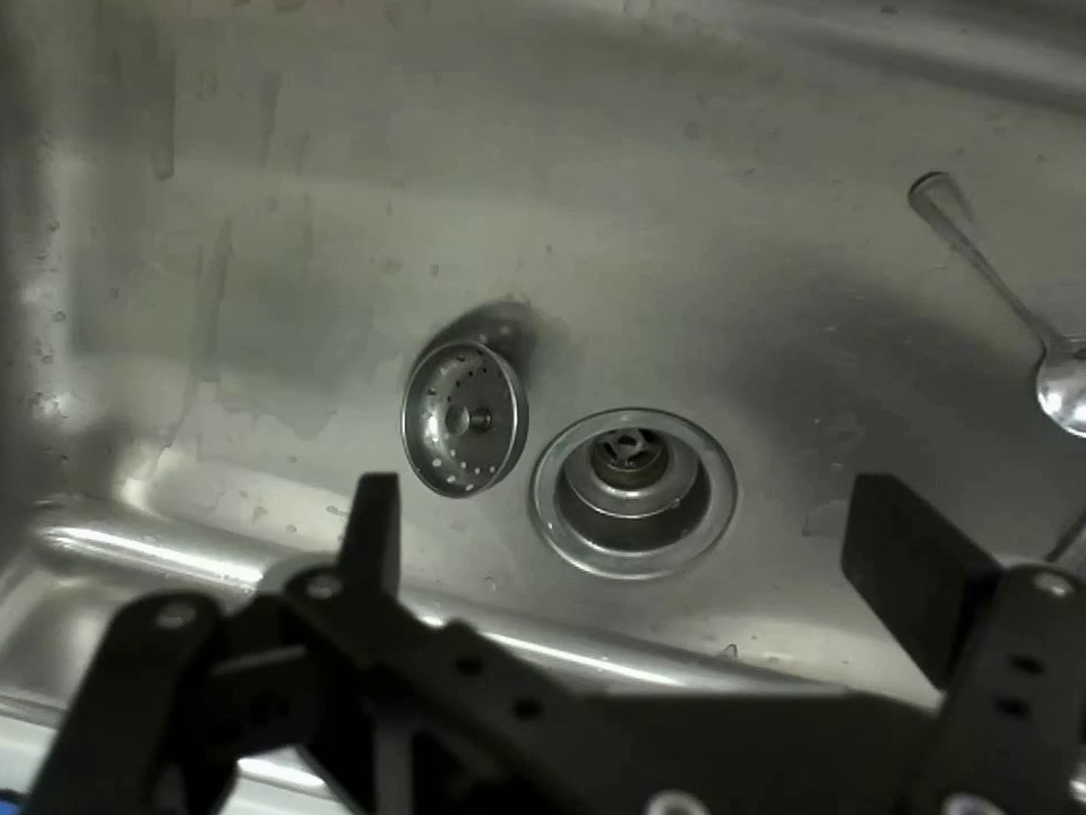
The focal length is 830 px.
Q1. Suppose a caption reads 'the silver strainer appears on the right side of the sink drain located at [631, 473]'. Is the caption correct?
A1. no

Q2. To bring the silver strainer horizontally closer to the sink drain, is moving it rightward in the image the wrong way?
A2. no

